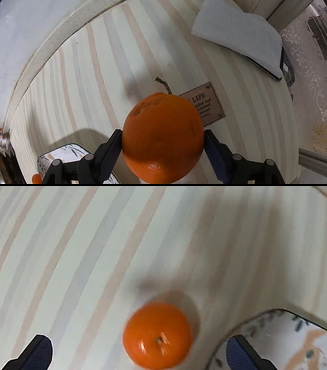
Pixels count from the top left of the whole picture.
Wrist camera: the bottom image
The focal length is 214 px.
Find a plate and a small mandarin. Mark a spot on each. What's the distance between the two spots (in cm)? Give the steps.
Plate: at (289, 351), depth ≈ 19.5 cm
Small mandarin: at (158, 335), depth ≈ 17.8 cm
Offset in the image plane ≈ 16.9 cm
Depth offset = 19.5 − 17.8 = 1.7 cm
Straight-line distance = √(offset in the image plane² + depth offset²) = √(16.9² + 1.7²) = 17.0 cm
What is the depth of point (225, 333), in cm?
21.8
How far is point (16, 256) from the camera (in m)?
0.26
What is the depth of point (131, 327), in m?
0.19
